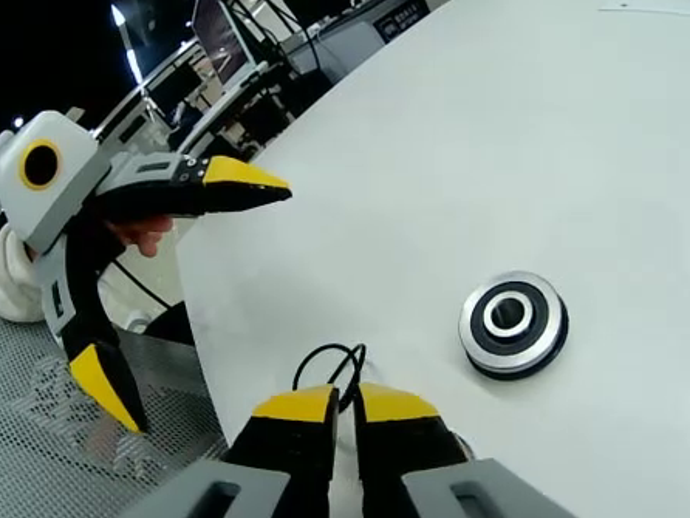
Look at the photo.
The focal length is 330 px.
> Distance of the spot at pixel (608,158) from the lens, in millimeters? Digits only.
136
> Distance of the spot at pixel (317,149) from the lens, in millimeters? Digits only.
386
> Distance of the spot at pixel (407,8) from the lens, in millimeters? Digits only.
1659
